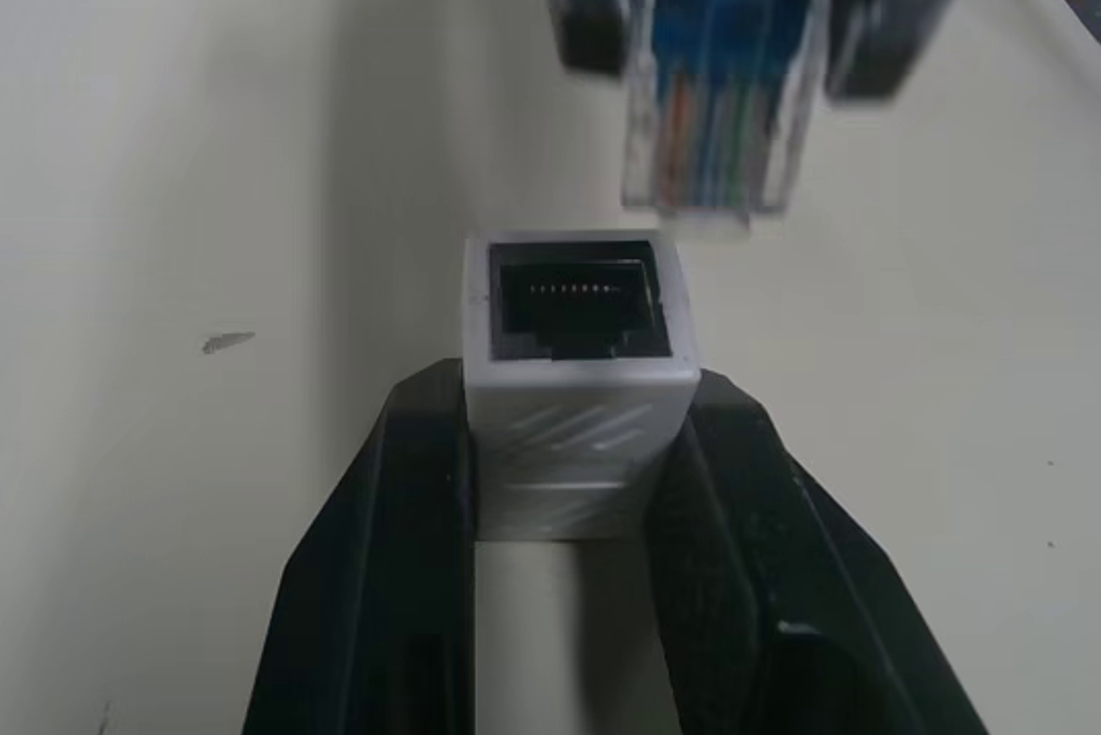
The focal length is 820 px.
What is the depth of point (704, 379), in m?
0.08
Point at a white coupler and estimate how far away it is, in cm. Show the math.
Location: (577, 375)
Edges: (466, 388), (698, 382)
Apparent span = √((698 - 466)² + (388 - 382)²) = 232 px
Actual span ≈ 2.0 cm
Depth = focal length · actual span / apparent span = 820 · 2.0 / 232 = 7.1 cm
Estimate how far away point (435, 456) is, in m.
0.07
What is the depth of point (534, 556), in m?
0.09
